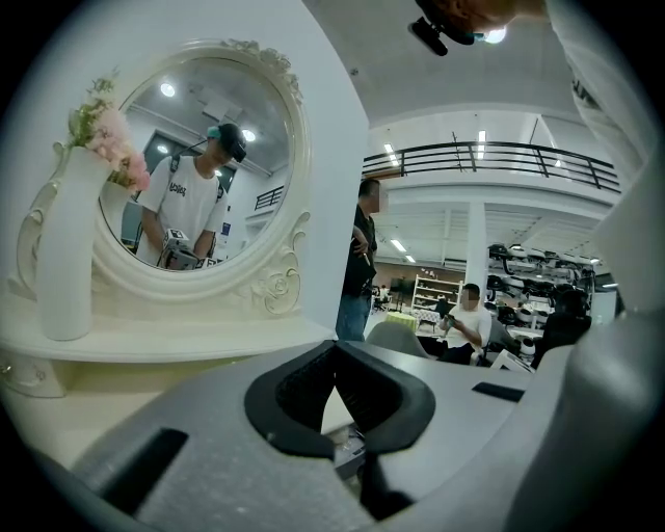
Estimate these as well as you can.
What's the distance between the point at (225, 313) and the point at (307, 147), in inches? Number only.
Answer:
20.0
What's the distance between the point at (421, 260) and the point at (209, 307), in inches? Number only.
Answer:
248.6
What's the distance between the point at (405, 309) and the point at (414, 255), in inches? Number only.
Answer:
84.2
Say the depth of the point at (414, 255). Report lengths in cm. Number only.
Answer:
527.5
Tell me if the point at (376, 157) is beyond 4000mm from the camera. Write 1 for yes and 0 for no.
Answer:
0
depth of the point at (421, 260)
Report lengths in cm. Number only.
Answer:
547.8
